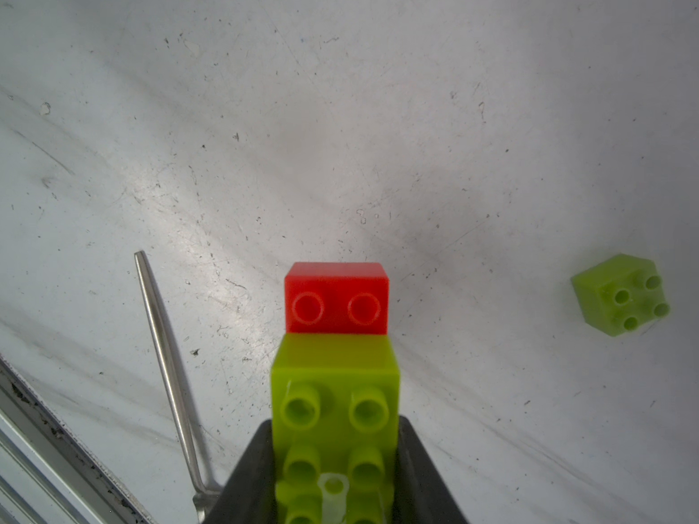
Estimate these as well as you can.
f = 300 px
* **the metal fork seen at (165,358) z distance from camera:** 18.9cm
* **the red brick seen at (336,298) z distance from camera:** 9.3cm
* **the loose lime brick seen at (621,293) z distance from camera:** 17.4cm
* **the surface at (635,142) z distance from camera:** 17.6cm
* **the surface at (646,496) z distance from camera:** 22.7cm
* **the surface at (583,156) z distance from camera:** 17.7cm
